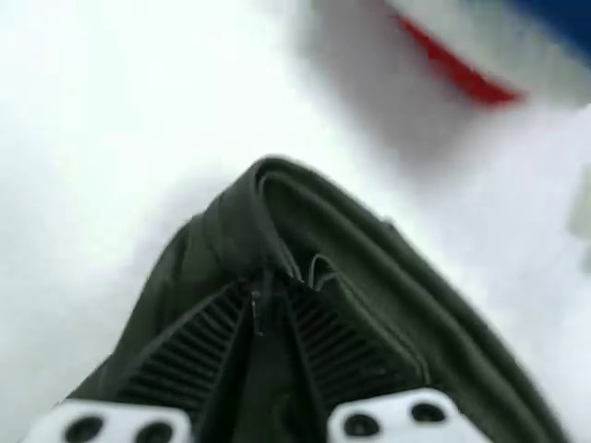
Are the camera and the point at [63, 40] separated by more than 25 centimetres? nope
Guess how far the point at [582, 236] is from the lens. Report lengths in centimeters. Leave out the unit. 15.4
Estimate how far from the lens the point at [489, 242] is. Report lengths in centimeters. Leave out the unit. 15.5
how far away is the point at [582, 236] from the point at [584, 405]
Report lengths in centimeters. Leave out the unit. 6.3
what depth is the point at [584, 405] at
Report lengths in centimeters. Leave out the unit. 15.5
